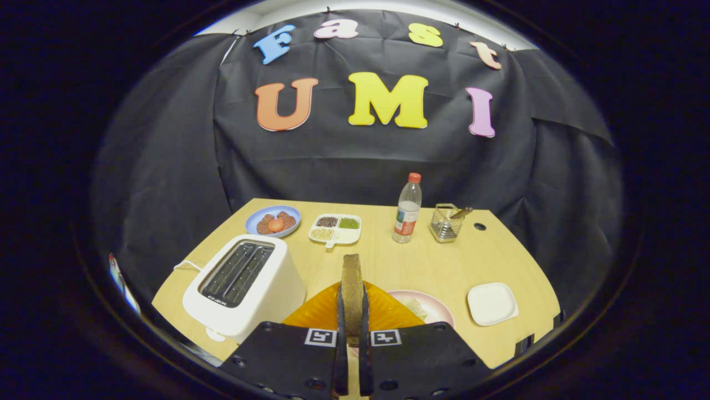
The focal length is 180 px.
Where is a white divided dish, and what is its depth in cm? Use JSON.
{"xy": [346, 235], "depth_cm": 54.2}
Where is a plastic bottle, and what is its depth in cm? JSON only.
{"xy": [410, 198], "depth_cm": 45.9}
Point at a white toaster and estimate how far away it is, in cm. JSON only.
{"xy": [245, 290], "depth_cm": 16.8}
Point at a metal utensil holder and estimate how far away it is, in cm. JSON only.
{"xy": [445, 226], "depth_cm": 51.4}
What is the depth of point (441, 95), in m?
0.620
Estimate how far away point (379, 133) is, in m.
0.742
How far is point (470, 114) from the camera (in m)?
0.640
